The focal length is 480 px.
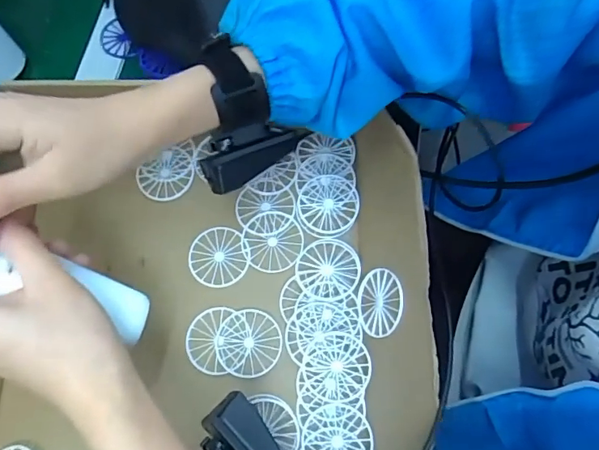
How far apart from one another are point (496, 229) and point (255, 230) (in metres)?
0.21

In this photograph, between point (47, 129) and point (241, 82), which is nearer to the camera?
point (47, 129)

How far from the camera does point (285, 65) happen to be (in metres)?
0.31

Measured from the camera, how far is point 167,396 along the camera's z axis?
1.243ft

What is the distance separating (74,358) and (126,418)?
41mm

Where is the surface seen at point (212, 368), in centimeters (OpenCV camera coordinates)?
(-6.8, 11.2, 37.7)

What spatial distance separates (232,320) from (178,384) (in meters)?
0.07

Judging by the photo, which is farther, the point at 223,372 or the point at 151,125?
the point at 223,372

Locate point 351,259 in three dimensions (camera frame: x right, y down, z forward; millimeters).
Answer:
(43, 28, 396)

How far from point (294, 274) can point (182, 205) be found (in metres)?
0.12

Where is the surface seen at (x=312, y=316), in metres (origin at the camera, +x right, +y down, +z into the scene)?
(0.010, 0.072, 0.379)

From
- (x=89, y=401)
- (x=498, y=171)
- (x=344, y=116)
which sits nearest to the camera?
(x=89, y=401)

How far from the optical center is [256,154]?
0.35 metres

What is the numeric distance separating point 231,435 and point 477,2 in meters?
0.29

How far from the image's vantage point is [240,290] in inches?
15.64

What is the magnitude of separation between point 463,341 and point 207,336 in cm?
26.6

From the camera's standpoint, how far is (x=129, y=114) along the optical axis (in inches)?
11.20

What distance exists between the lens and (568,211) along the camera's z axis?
344mm

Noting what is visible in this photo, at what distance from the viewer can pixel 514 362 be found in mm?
430

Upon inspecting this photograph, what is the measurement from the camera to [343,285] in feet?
1.27

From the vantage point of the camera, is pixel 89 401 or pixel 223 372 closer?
pixel 89 401

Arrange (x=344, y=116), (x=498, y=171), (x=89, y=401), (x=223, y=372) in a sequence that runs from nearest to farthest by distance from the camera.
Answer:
1. (x=89, y=401)
2. (x=344, y=116)
3. (x=223, y=372)
4. (x=498, y=171)

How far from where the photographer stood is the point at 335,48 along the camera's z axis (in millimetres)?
297
